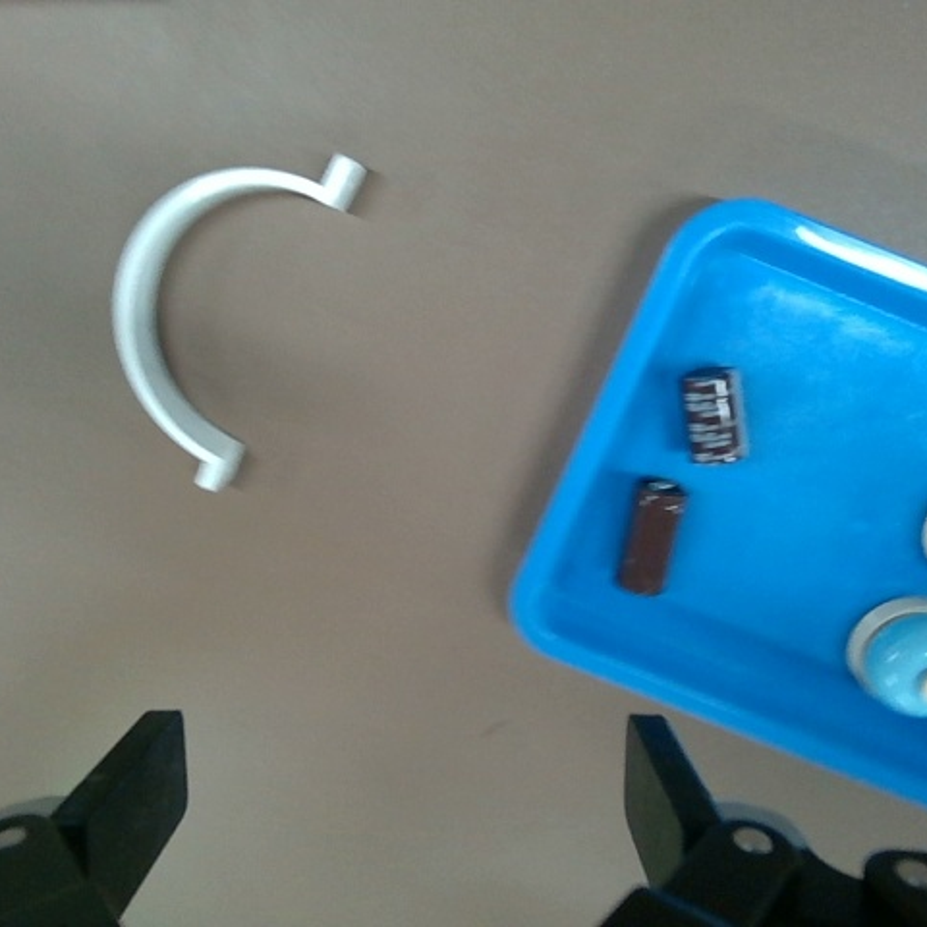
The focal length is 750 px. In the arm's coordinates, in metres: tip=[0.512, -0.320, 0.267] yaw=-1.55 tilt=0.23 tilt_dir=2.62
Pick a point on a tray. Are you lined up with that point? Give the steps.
Tray: pixel (898, 381)
Spot straight below the gripper: (490, 447)
Error right in the picture ≈ 0.214 m
Error up in the picture ≈ 0.040 m
Picture right, in the arm's axes = (cos(yaw), sin(yaw)) = (cos(-1.55), sin(-1.55)) = (0.021, -1.000)
Picture up, in the arm's axes = (-sin(yaw), cos(yaw)) = (1.000, 0.021)
Move = error right × picture right + error up × picture up = 0.214 × (0.021, -1.000) + 0.040 × (1.000, 0.021) = (0.044, -0.213) m
Target = tip + move = (0.512, -0.320) + (0.044, -0.213) = (0.556, -0.533) m
Length of the move = √(0.044² + (-0.213)²) = 0.217 m
Lined up (within 0.02 m)? 0.217 ≥ 0.02, so no
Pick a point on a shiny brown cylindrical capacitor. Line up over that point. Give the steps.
Shiny brown cylindrical capacitor: pixel (713, 387)
Spot straight below the gripper: (490, 447)
Error right in the picture ≈ 0.113 m
Error up in the picture ≈ 0.041 m
Picture right, in the arm's axes = (cos(yaw), sin(yaw)) = (cos(-1.55), sin(-1.55)) = (0.021, -1.000)
Picture up, in the arm's axes = (-sin(yaw), cos(yaw)) = (1.000, 0.021)
Move = error right × picture right + error up × picture up = 0.113 × (0.021, -1.000) + 0.041 × (1.000, 0.021) = (0.043, -0.112) m
Target = tip + move = (0.512, -0.320) + (0.043, -0.112) = (0.555, -0.432) m
Length of the move = √(0.043² + (-0.112)²) = 0.120 m
Lined up before the move (within 0.02 m)? 0.120 ≥ 0.02, so no
